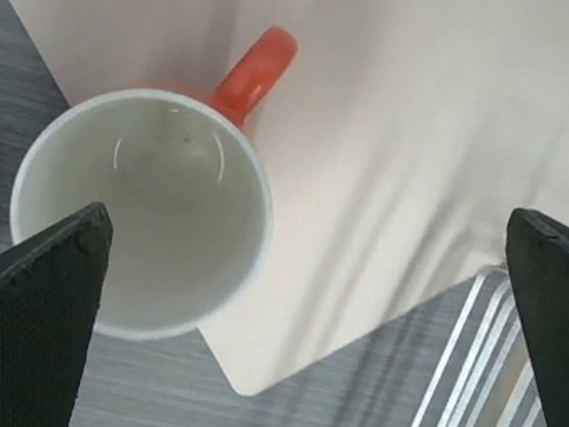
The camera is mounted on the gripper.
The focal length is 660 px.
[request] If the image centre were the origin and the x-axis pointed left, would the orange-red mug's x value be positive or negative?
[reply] positive
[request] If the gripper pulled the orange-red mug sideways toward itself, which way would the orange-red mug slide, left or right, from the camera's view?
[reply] right
